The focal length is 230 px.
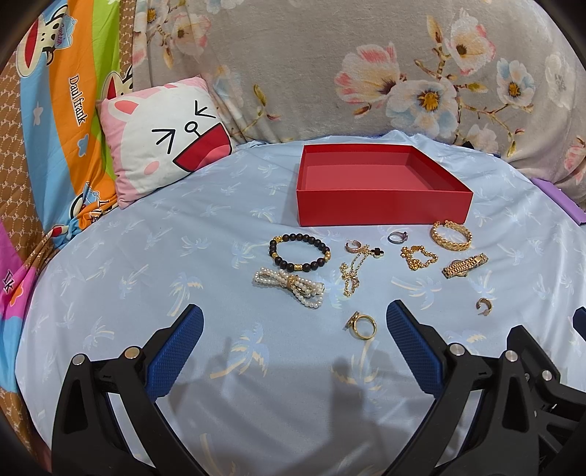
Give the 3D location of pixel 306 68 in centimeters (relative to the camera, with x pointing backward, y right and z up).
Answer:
(-47.3, 3.6, 44.9)

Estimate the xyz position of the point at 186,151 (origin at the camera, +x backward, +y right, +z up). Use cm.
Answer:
(-48.5, -26.5, 21.3)

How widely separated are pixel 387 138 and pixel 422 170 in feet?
0.667

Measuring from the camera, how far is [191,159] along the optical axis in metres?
0.503

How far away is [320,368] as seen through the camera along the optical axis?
5.36 inches

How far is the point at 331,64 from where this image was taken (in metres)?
0.452

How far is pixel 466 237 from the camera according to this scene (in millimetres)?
231

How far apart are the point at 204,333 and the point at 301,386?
0.297 ft

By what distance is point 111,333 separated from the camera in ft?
0.514

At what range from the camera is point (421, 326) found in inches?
3.17

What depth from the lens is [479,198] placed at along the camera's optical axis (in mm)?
312

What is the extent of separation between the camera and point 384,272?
205 mm

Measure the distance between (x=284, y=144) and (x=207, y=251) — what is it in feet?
1.499

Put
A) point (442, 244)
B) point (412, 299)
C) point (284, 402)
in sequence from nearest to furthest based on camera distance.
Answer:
point (284, 402) → point (412, 299) → point (442, 244)

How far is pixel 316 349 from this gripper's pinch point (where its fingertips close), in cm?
5.3

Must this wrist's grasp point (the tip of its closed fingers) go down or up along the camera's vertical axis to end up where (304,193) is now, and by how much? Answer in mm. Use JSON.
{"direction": "up", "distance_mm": 86}

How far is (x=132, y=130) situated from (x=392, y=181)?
0.594 m

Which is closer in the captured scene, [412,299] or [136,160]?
[412,299]

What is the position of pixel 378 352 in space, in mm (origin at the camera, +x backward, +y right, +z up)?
(-139, 62, -83)

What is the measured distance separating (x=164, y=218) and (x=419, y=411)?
41.6 cm

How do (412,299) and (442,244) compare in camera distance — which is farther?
(442,244)

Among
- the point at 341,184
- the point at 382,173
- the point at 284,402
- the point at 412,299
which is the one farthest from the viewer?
the point at 382,173

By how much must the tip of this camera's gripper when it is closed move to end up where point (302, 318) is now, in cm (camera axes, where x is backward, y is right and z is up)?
(-4.3, 0.8, -3.0)

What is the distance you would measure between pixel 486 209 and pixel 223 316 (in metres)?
0.420

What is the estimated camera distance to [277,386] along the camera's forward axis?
128 millimetres

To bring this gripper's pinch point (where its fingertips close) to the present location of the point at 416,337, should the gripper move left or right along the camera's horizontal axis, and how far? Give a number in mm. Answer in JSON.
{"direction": "right", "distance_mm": 51}

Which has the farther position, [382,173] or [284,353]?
[382,173]
